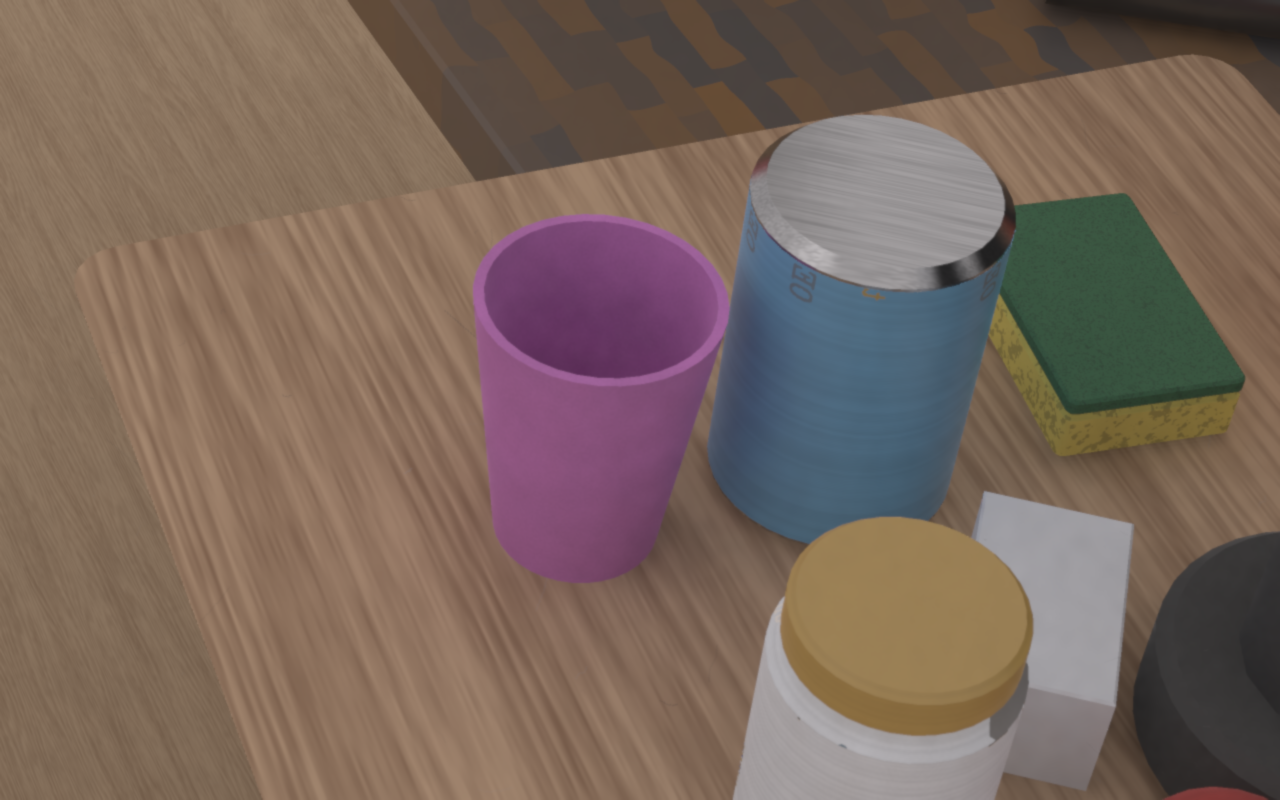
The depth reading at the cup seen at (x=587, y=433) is 26.9 inches.
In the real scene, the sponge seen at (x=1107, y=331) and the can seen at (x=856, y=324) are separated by 5.6 inches, point to point.
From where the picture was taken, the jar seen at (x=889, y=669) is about 22.9 inches away.
